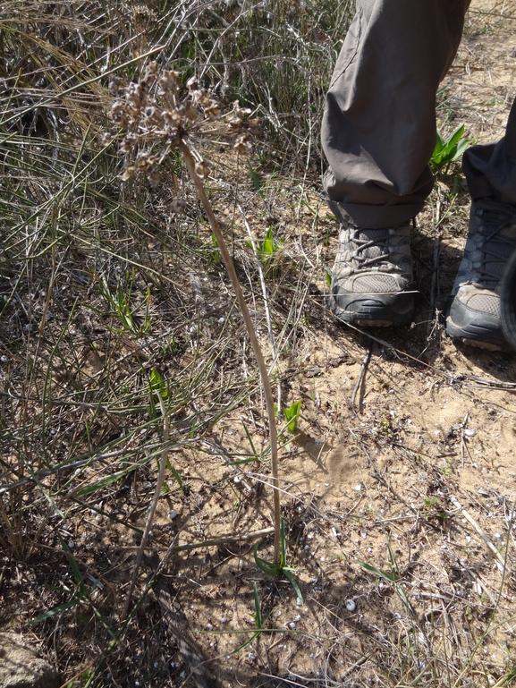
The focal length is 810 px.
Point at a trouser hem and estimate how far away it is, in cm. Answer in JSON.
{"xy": [373, 214], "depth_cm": 122.2}
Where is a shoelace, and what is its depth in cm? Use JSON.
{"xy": [369, 245], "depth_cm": 122.4}
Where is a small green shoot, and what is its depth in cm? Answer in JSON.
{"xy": [278, 566], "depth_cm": 93.5}
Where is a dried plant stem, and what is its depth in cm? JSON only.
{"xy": [251, 336], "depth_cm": 77.3}
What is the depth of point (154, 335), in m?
1.19
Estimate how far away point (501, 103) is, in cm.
159.2
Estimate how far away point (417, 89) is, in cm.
113.4
